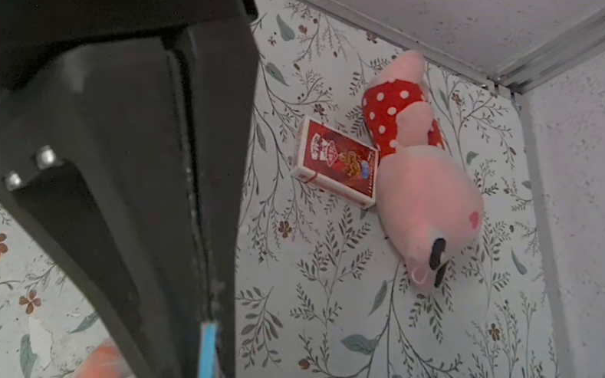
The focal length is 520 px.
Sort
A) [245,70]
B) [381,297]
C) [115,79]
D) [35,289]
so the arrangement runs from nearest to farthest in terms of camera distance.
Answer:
[115,79] < [245,70] < [35,289] < [381,297]

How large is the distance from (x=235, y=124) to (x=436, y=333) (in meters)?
0.485

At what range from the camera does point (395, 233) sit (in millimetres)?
508

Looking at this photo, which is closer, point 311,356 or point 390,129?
point 311,356

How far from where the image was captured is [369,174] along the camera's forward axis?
0.543 metres

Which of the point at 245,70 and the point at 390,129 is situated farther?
the point at 390,129

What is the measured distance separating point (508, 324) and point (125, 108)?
588 millimetres

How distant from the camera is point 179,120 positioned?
0.309 ft

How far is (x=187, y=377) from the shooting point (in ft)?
0.342

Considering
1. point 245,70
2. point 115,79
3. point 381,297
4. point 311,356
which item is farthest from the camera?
point 381,297

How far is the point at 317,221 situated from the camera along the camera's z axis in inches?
20.32

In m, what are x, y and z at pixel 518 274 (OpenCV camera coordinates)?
(0.228, 0.083, 0.640)

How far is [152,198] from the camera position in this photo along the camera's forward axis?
0.302 ft

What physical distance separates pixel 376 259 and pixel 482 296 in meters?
0.132

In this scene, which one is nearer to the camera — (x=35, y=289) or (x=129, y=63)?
(x=129, y=63)

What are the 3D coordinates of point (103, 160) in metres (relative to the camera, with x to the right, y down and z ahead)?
(-0.035, -0.005, 0.085)

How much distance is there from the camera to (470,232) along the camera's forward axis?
19.76 inches

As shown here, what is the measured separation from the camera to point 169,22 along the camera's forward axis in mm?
92

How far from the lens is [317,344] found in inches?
18.72

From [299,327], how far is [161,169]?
0.396 meters

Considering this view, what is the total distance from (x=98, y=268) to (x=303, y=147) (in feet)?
1.312

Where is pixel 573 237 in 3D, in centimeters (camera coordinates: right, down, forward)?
(31.1, 4.7, 69.7)

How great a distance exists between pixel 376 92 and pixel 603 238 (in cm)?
32.0
